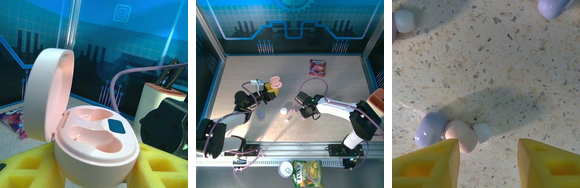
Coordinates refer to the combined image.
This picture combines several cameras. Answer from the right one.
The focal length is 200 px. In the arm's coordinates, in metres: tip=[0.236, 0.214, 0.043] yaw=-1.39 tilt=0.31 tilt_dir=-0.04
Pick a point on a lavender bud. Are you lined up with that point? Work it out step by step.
Lavender bud: pixel (430, 128)
Spot straight below the gripper: (485, 124)
Gap right in the image ≈ -0.031 m
Gap up in the image ≈ 0.002 m
Image right, in the arm's axes = (cos(yaw), sin(yaw)) = (cos(-1.39), sin(-1.39)) = (0.180, -0.984)
Image up, in the arm's axes = (-sin(yaw), cos(yaw)) = (0.984, 0.180)
Move = gap right × image right + gap up × image up = -0.031 × (0.180, -0.984) + 0.002 × (0.984, 0.180) = (-0.004, 0.031) m
New position = tip + move = (0.236, 0.214) + (-0.004, 0.031) = (0.232, 0.245) m
Length of the move = √((-0.004)² + 0.031²) = 0.031 m
Lined up (within 0.02 m)? 0.031 ≥ 0.02, so no
